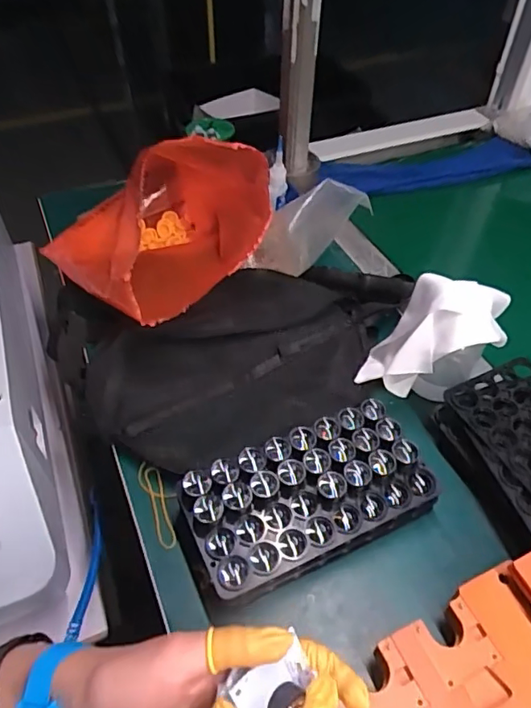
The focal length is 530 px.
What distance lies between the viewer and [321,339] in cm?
53.9

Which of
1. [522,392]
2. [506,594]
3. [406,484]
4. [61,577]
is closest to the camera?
[506,594]

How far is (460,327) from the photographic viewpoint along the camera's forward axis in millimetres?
447

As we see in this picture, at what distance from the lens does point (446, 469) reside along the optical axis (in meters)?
0.470

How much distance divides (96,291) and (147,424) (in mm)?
152

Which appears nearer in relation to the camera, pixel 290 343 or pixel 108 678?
pixel 108 678

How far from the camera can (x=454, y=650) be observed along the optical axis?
1.145 ft

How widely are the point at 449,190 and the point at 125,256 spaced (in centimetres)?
56.2

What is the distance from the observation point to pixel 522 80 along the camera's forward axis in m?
0.919

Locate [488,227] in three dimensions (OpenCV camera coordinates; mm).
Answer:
(381, -216, 896)

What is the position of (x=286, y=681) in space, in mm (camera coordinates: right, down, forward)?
(11, 171, 275)

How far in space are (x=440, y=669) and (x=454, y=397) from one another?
0.214m

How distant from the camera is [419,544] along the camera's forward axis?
43.0 cm

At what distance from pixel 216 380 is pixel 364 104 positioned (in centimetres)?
105.1

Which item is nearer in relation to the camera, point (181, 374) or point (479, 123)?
point (181, 374)

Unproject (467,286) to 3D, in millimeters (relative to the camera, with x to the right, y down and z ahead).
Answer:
(178, -60, 465)

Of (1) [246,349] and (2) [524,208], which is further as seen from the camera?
(2) [524,208]

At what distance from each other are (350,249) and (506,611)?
17.35 inches

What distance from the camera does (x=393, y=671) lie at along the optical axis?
1.120 feet

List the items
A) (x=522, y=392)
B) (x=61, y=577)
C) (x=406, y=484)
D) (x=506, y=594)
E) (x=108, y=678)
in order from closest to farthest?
(x=108, y=678), (x=506, y=594), (x=406, y=484), (x=522, y=392), (x=61, y=577)

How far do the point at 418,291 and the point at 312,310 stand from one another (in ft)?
0.385

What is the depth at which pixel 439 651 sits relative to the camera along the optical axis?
1.143 feet

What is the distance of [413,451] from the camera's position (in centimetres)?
42.6
